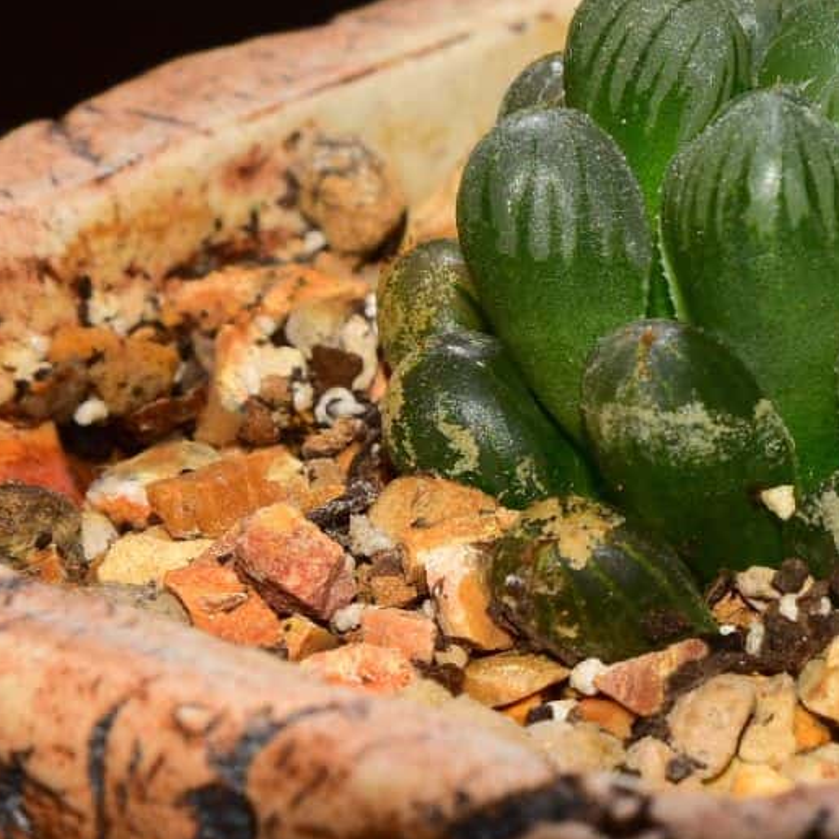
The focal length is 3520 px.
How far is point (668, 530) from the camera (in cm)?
18.8
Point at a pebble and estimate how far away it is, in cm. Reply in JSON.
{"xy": [4, 522], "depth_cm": 20.1}
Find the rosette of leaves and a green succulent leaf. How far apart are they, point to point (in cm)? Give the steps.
Rosette of leaves: at (834, 300), depth ≈ 18.7 cm
Green succulent leaf: at (782, 253), depth ≈ 18.4 cm
Offset across the image ≈ 0.4 cm
Depth offset = 18.7 − 18.4 = 0.3 cm
Total distance = √(offset across the image² + depth offset²) = √(0.4² + 0.3²) = 0.5 cm
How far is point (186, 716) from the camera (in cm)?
16.5
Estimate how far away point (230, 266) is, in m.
0.23
